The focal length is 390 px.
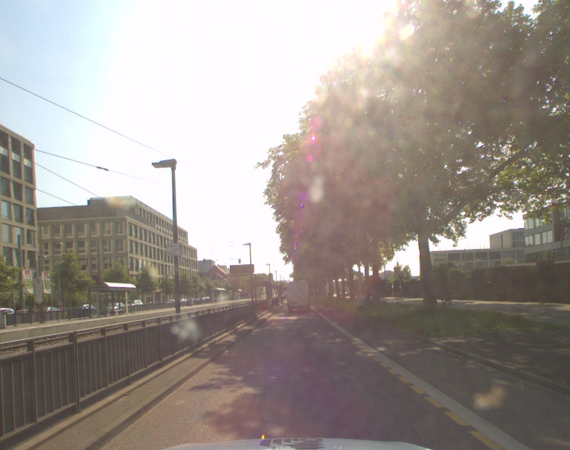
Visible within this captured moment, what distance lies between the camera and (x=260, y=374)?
700 cm

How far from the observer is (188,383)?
6239mm

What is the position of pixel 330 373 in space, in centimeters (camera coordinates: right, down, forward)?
(85, 277, 690)

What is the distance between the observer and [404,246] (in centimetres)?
5196

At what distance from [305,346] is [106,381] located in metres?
6.67

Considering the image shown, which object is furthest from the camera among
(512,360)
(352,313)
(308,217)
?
(352,313)

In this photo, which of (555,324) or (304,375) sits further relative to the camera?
(555,324)

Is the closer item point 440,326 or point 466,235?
point 440,326

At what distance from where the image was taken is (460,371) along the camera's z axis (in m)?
6.97

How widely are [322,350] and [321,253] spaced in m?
60.8

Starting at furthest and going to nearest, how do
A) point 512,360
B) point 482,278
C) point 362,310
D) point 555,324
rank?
1. point 482,278
2. point 362,310
3. point 555,324
4. point 512,360

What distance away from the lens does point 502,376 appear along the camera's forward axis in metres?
6.55

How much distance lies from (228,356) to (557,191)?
24.2 meters

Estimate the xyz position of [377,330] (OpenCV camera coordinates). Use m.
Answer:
(3.59, 4.09, 14.56)

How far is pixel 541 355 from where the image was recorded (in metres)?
7.58

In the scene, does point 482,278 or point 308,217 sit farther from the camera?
point 482,278

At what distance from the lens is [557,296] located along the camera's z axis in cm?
2268

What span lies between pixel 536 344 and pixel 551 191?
16.9m

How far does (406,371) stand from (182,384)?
163 inches

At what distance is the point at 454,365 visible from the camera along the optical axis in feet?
24.8

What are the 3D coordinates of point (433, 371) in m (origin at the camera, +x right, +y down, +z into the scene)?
(2.81, 2.73, 6.90)

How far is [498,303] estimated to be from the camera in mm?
25223

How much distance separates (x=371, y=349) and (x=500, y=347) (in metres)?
3.07
